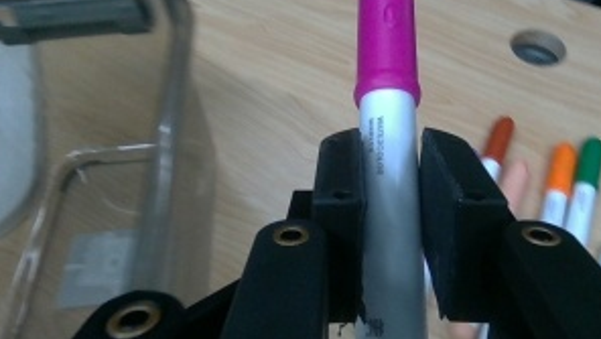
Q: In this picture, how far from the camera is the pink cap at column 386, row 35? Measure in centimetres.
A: Approx. 11.6cm
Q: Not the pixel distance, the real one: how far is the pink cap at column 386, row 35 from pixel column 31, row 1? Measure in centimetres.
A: Approx. 24.6cm
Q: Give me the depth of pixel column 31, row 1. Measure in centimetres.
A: Approx. 27.1cm
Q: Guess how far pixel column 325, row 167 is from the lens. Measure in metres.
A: Approx. 0.089m
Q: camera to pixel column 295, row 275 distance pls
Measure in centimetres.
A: Approx. 6.4cm
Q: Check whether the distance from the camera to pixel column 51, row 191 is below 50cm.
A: Yes
